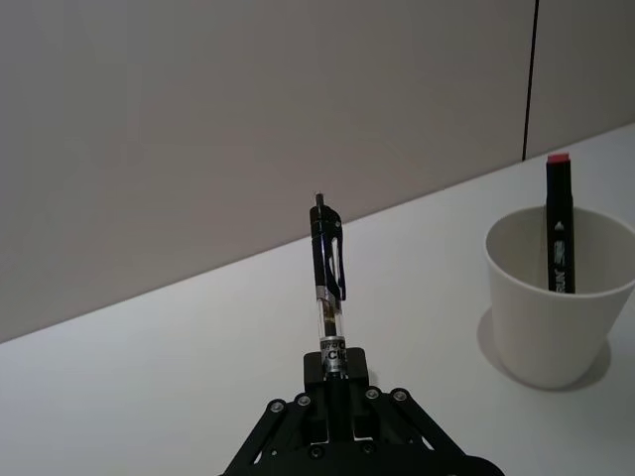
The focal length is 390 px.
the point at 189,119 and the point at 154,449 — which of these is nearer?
the point at 154,449

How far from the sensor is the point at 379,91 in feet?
1.356

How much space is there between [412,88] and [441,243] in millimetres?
170

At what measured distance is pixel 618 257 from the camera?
0.756ft

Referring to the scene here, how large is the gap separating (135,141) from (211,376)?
0.756 ft

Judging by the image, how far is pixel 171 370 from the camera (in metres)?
0.350

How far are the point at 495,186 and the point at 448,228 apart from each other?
0.097 m

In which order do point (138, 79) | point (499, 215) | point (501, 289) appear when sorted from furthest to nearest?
point (499, 215)
point (138, 79)
point (501, 289)

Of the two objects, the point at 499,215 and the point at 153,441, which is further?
the point at 499,215

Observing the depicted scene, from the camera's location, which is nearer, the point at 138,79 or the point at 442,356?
the point at 442,356

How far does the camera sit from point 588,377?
27.0cm

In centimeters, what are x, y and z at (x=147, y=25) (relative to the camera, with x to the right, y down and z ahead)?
(-14.5, -17.5, 32.8)

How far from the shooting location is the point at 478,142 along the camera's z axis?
480mm

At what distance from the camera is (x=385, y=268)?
400 mm

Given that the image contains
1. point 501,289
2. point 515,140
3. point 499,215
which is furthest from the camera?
point 515,140

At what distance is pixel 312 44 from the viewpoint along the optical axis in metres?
0.371

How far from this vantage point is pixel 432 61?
1.351ft

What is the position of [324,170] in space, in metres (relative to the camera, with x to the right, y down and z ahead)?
(0.007, -0.070, 0.444)

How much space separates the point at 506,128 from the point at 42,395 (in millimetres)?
573

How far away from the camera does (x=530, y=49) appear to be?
43.3 cm

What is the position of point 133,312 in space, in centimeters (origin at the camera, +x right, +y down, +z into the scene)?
(-20.1, 8.8, 42.1)

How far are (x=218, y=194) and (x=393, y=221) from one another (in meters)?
0.202

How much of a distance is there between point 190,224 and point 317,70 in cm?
21.2
